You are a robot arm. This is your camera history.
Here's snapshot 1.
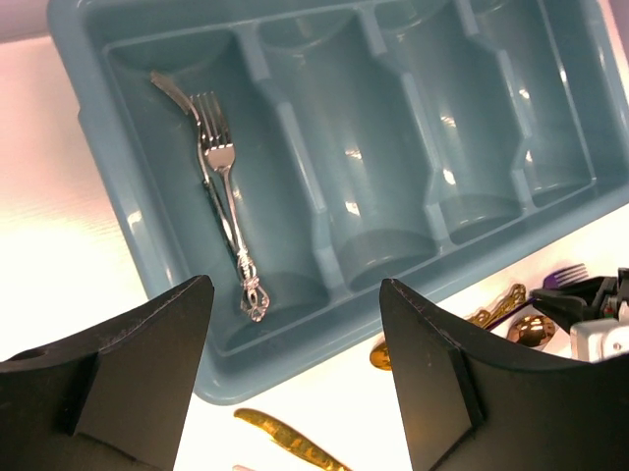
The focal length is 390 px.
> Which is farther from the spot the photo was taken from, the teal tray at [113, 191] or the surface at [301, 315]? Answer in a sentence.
The surface at [301, 315] is more distant.
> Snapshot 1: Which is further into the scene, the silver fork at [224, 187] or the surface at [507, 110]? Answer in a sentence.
The surface at [507, 110] is the more distant one.
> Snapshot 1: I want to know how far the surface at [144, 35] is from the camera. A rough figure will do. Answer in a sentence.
That's 28 centimetres.
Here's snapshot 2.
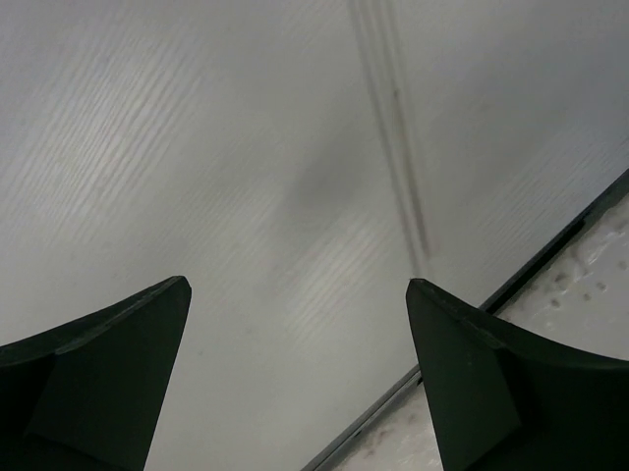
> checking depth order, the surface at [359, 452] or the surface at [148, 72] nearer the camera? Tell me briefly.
Closer: the surface at [148, 72]
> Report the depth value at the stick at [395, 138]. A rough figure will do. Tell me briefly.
21 centimetres.
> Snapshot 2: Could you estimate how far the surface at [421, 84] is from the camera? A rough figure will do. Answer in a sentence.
It's about 20 centimetres away.
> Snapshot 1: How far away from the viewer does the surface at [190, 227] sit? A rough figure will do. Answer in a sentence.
Its depth is about 33 centimetres.
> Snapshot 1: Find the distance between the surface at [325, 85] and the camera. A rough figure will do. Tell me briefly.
Roughly 38 centimetres.
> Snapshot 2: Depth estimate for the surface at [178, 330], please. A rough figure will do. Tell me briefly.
Maybe 14 centimetres.
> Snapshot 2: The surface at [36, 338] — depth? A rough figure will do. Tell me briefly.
Depth: 9 centimetres.
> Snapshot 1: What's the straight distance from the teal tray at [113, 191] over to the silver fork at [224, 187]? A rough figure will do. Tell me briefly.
About 11 centimetres, straight-line.
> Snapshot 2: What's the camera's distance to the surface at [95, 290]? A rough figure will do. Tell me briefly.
23 centimetres from the camera.
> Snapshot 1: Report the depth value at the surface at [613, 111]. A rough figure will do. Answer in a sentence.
I'd say 42 centimetres.
